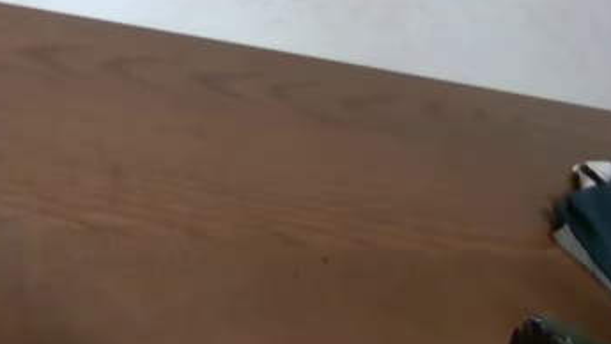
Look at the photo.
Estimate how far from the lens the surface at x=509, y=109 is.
The range from the camera to the surface at x=509, y=109 is 93cm.

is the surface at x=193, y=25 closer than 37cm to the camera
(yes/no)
no

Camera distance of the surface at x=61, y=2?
The surface at x=61, y=2 has a depth from the camera of 67cm.

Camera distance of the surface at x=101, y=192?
The range from the camera to the surface at x=101, y=192 is 50cm.

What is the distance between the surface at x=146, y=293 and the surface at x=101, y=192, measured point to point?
The distance of the surface at x=146, y=293 from the surface at x=101, y=192 is about 11cm.

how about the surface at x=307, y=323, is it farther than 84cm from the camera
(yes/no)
no

